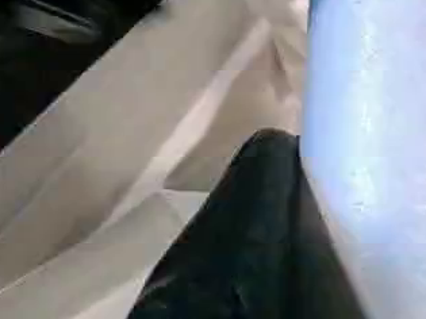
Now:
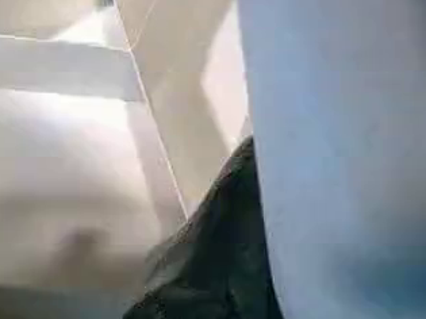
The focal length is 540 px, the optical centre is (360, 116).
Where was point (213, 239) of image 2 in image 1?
on the gripper
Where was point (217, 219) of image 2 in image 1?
on the gripper
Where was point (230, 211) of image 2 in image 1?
on the gripper
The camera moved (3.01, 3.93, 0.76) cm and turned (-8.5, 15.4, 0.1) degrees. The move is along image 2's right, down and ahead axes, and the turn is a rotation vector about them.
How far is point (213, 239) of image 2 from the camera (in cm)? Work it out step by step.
In image 1: it moves with the camera, so can't triangulate
Depth ~ 7.3 cm
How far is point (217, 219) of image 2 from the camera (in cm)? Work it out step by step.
In image 1: it moves with the camera, so can't triangulate
Depth ~ 7.6 cm
